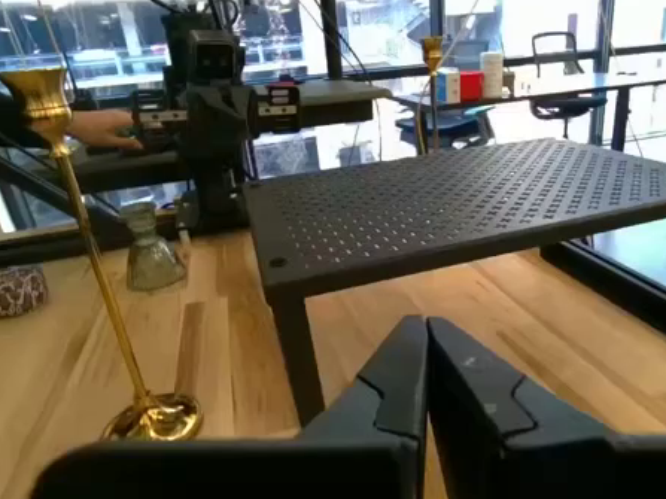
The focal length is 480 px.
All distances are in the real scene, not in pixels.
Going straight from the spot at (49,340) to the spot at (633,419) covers 0.510 m.
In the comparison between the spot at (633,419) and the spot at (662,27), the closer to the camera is the spot at (633,419).
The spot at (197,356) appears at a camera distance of 0.435 m.
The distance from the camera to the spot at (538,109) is 3.469 m.
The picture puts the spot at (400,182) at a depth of 0.386 m.
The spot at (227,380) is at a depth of 0.396 m.
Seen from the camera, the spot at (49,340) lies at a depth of 0.494 m.
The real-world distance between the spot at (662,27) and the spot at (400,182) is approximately 4.992 m.
